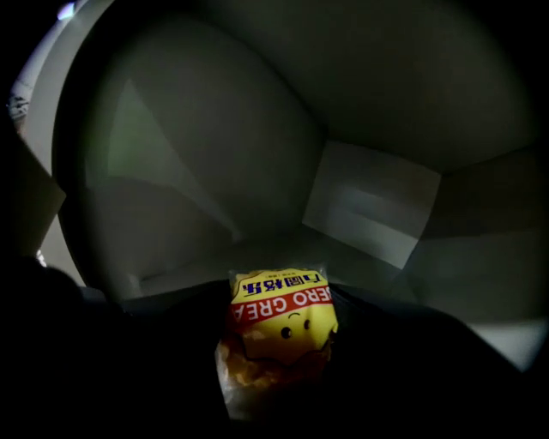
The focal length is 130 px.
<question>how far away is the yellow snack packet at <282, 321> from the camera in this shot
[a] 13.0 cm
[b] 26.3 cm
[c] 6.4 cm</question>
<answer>c</answer>
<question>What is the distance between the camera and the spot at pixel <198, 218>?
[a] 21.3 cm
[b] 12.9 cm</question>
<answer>b</answer>
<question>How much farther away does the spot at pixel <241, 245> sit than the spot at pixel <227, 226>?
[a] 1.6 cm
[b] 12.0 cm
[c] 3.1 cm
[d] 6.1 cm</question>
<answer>c</answer>
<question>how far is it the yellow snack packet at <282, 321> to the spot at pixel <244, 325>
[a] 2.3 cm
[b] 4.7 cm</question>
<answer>a</answer>
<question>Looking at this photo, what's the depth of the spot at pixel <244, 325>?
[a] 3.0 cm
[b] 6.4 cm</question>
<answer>b</answer>
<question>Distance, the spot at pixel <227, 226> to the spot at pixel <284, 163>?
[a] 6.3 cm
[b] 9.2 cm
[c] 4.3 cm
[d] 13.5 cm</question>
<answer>d</answer>
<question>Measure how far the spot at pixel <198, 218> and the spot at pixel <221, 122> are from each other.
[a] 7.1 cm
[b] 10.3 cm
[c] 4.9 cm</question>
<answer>b</answer>
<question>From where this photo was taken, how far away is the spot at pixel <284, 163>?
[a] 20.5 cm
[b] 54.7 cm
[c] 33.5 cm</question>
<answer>a</answer>
